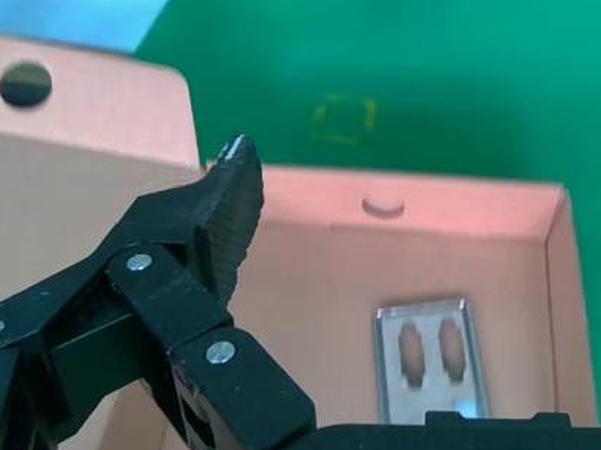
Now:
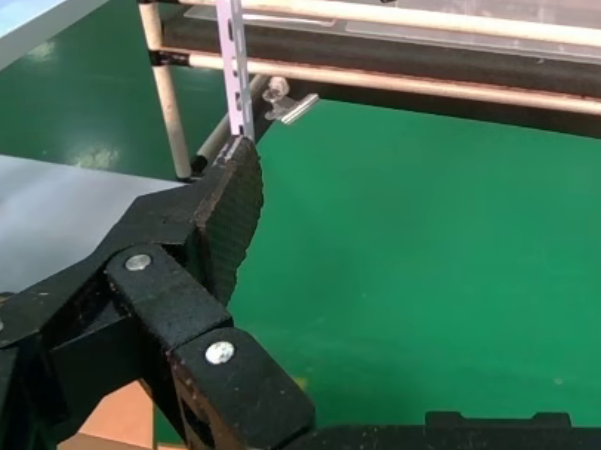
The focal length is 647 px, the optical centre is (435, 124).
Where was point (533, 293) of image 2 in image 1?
out of view
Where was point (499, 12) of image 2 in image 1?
out of view
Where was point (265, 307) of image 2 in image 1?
[313, 17]
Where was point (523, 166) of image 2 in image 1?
out of view
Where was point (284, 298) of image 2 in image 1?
[336, 7]
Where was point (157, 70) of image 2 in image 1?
out of view
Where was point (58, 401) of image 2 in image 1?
on the gripper
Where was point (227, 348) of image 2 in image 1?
on the gripper
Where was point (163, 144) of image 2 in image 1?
out of view
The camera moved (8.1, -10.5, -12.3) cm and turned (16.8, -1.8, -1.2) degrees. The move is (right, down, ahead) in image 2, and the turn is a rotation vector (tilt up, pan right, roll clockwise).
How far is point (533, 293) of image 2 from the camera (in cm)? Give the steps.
In image 1: out of view, so can't triangulate
Estimated depth ≈ 60.1 cm
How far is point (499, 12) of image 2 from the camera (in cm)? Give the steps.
In image 1: out of view, so can't triangulate
Estimated depth ≈ 110.9 cm
